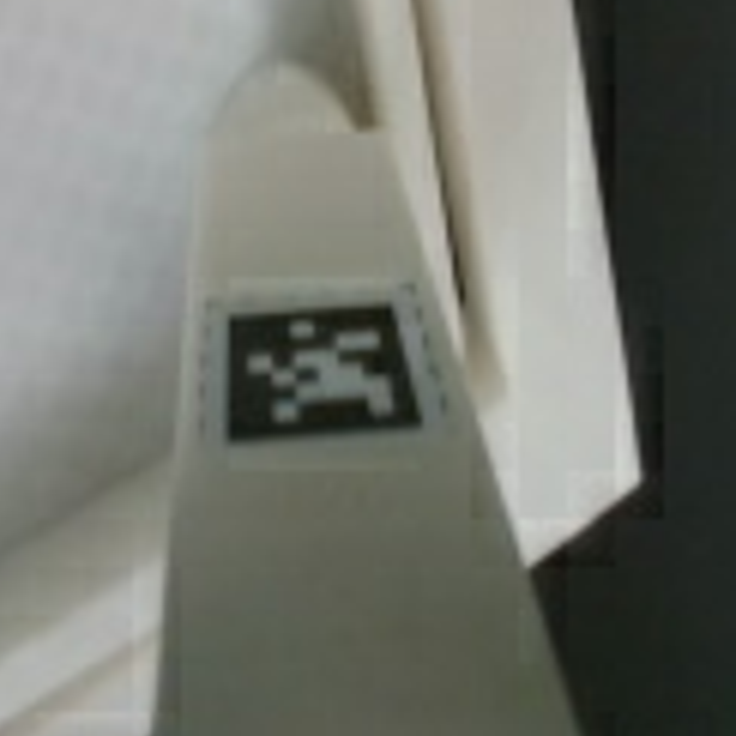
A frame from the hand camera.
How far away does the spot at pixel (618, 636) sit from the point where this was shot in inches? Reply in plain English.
The spot at pixel (618, 636) sits about 8.5in away.
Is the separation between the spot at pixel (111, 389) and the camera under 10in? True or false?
true
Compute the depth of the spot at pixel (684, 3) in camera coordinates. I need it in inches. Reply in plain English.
I'd say 7.5in.
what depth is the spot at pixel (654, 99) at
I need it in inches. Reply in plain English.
7.6in.
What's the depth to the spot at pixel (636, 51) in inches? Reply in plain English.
Looks like 7.5in.
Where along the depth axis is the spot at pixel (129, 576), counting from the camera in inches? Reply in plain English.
About 6.6in.
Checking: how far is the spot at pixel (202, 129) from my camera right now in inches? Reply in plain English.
6.9in from the camera.
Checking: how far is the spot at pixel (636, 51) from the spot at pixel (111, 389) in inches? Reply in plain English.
I get 4.3in.
